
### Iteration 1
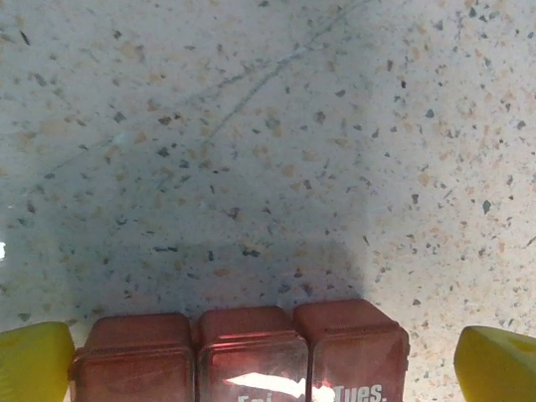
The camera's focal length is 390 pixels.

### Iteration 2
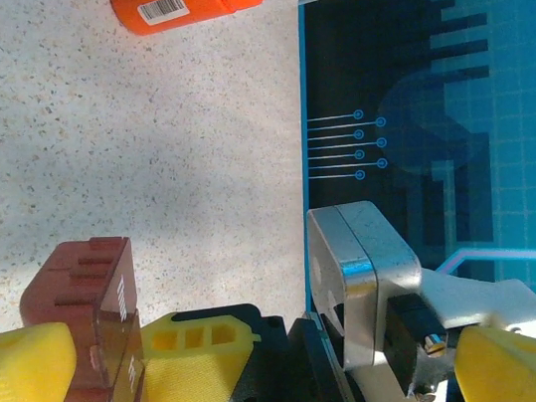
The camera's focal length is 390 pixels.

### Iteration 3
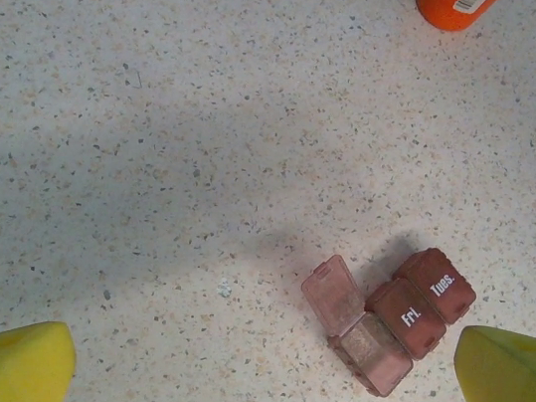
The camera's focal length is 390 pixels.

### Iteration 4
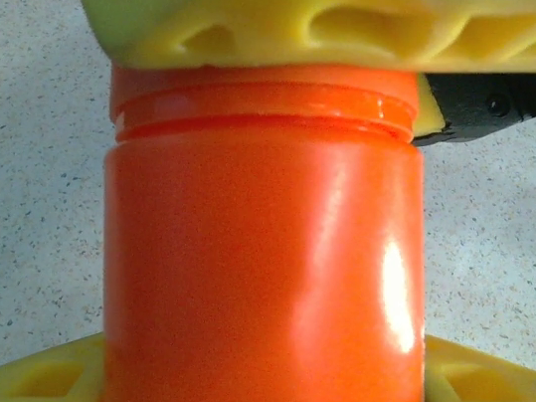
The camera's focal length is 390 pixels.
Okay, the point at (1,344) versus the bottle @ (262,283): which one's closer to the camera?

the bottle @ (262,283)

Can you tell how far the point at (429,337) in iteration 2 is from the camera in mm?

95 millimetres

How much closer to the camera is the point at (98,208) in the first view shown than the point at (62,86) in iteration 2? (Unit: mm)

151 millimetres

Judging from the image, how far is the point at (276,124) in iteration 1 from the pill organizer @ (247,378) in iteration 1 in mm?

66 millimetres

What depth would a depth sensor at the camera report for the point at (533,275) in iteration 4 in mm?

309 millimetres

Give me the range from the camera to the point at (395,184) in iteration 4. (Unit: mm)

61 millimetres

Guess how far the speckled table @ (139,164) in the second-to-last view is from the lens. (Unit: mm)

229 millimetres

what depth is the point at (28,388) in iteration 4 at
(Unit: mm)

65 millimetres

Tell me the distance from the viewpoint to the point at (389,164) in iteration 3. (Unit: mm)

265 millimetres

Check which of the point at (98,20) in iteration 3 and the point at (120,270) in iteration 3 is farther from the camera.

the point at (98,20) in iteration 3

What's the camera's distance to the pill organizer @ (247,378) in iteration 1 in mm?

91 millimetres

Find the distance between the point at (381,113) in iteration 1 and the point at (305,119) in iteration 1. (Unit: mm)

24 millimetres

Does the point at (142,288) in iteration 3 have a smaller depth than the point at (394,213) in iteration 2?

yes

